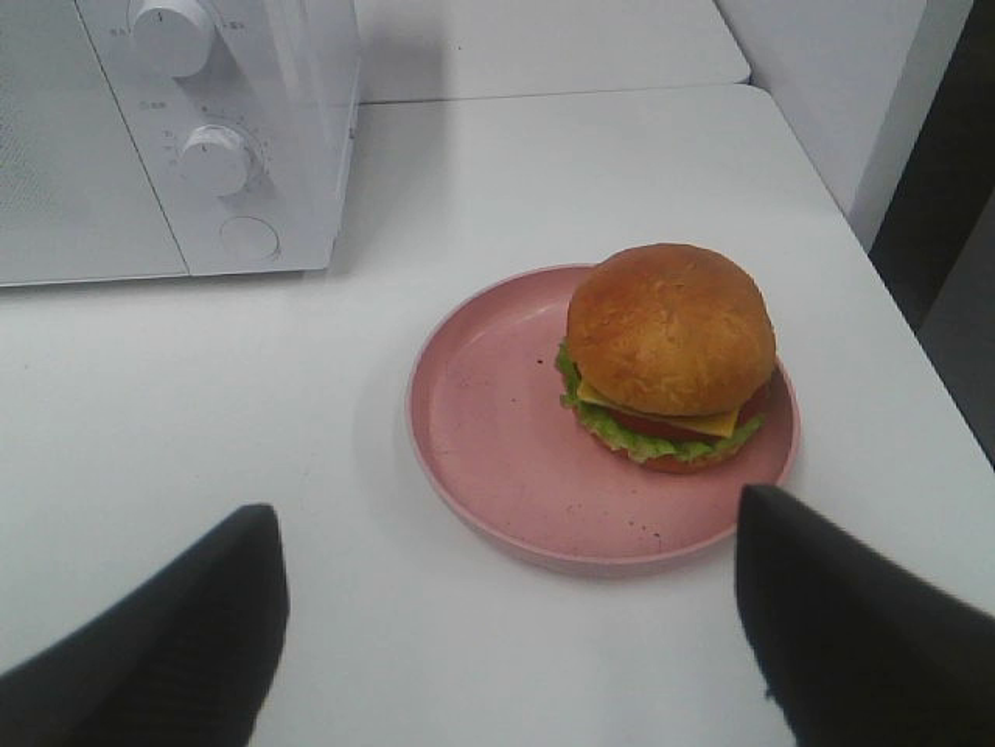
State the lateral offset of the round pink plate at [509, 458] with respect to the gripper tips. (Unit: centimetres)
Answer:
1.1 cm right
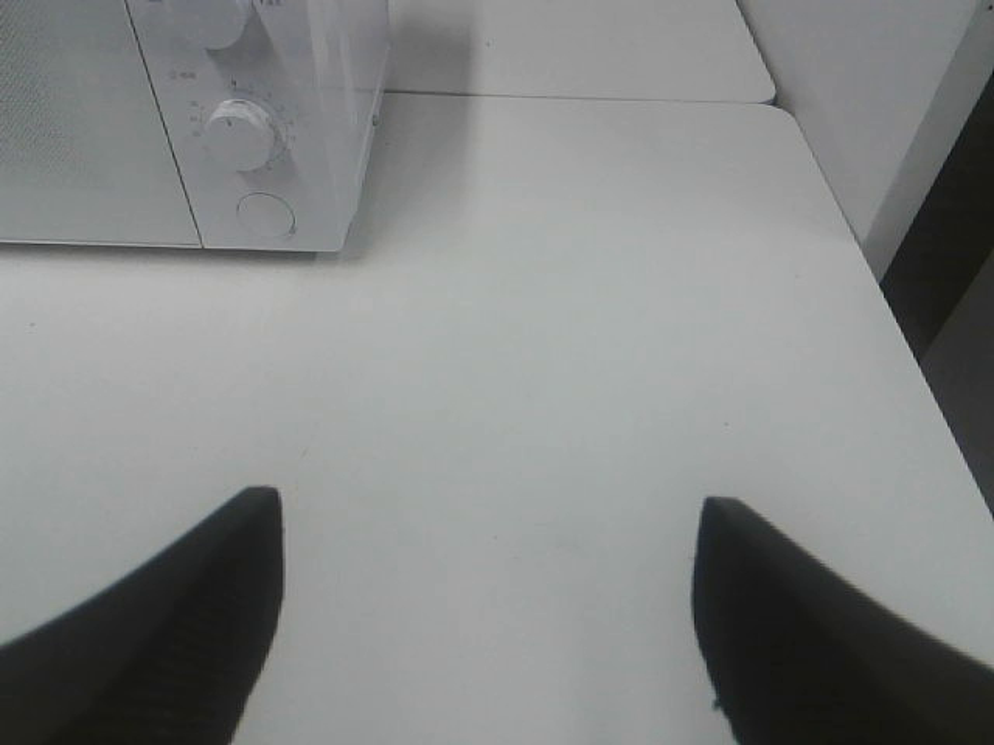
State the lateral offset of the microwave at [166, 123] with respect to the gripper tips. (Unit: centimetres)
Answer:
17.3 cm left
